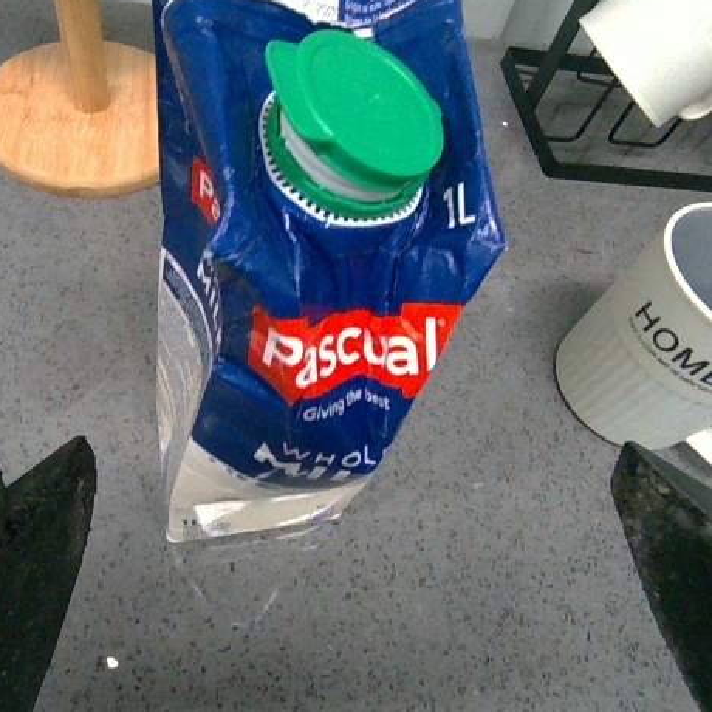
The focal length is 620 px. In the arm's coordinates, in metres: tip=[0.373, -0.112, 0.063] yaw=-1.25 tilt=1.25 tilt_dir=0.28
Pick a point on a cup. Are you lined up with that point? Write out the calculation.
Cup: at (680, 347)
Where the gripper would land if it went straight down: (252, 697)
Gap right in the picture ≈ 0.158 m
Gap up in the picture ≈ 0.111 m
Picture right, in the arm's axes = (cos(yaw), sin(yaw)) = (cos(-1.25), sin(-1.25)) = (0.315, -0.949)
Picture up, in the arm's axes = (-sin(yaw), cos(yaw)) = (0.949, 0.315)
Move = gap right · picture right + gap up · picture up = 0.158 · (0.315, -0.949) + 0.111 · (0.949, 0.315) = (0.155, -0.115) m
Goal = tip + move = (0.373, -0.112) + (0.155, -0.115) = (0.528, -0.227) m
Distance to move = √(0.155² + (-0.115)²) = 0.193 m
Lined up (within 0.02 m)? 0.193 ≥ 0.02, so no
